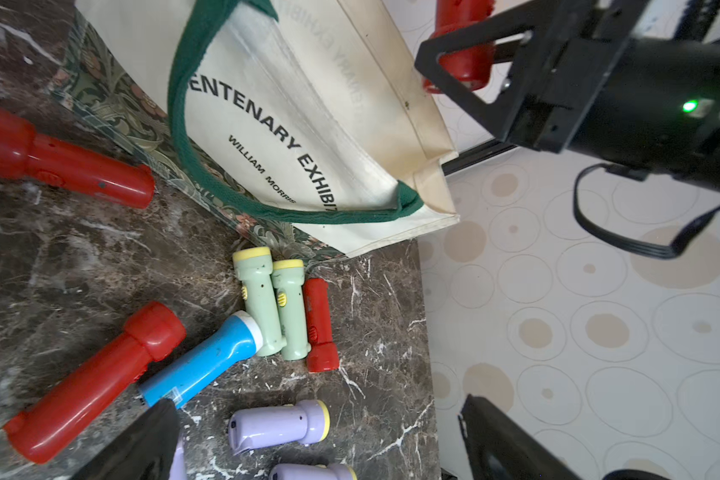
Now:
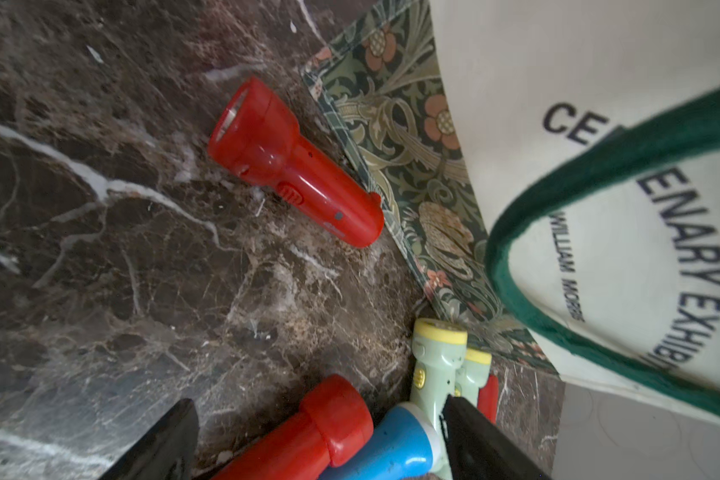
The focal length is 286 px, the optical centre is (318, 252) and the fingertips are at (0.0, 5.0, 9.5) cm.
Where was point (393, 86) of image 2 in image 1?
[113, 85]
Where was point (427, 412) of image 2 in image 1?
[254, 313]
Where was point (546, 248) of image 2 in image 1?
[245, 161]
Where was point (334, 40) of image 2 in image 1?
[64, 63]
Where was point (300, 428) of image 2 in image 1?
[118, 343]
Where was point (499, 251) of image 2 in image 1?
[204, 169]
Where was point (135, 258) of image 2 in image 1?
out of view
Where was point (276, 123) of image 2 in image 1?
[2, 127]
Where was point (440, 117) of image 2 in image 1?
[144, 97]
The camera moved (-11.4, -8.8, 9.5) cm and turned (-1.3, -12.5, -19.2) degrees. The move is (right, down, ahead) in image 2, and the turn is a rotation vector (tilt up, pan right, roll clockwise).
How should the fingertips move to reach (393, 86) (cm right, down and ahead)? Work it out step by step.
Match in image 1: (113, 85)
Lens distortion: small
Without the rotation = (113, 85) rotated by (1.3, 12.5, 19.2) degrees = (251, 50)
Shift in x = 251 − 393 = -142 px
Pixels from centre = 251 − 318 = -67 px
Depth = (focal length × move right − pixels from centre × move ahead) ÷ shift = (286 × (-11.4) − (-67) × 9.5) ÷ (-142) = (-3260.4 − (-636.5)) ÷ (-142) = -2623.9 ÷ (-142) = 18.5 cm
Right of the camera ≈ 4.9 cm
Down from the camera ≈ -10.1 cm
Offset = (right, down, depth) − fingertips = (4.9, -10.1, 18.5) − (0.0, 5.0, 9.5) = (4.9, -15.1, 9.0) cm
If I closed now, would that point be between the fingertips? no
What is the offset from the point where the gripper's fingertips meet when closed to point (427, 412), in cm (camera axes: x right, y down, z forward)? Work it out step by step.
Match in image 1: (254, 313)
Lens distortion: small
Without the rotation = (254, 313) rotated by (1.3, 12.5, 19.2) degrees = (302, 291)
Shift in x = 302 − 427 = -125 px
Pixels from centre = 302 − 318 = -16 px
Depth = (focal length × move right − pixels from centre × move ahead) ÷ shift = (286 × (-11.4) − (-16) × 9.5) ÷ (-125) = (-3260.4 − (-152)) ÷ (-125) = -3108.4 ÷ (-125) = 24.9 cm
Right of the camera ≈ 9.5 cm
Down from the camera ≈ 13.0 cm
Offset = (right, down, depth) − fingertips = (9.5, 13.0, 24.9) − (0.0, 5.0, 9.5) = (9.5, 8.0, 15.4) cm
If I closed now, would that point be between the fingertips? no
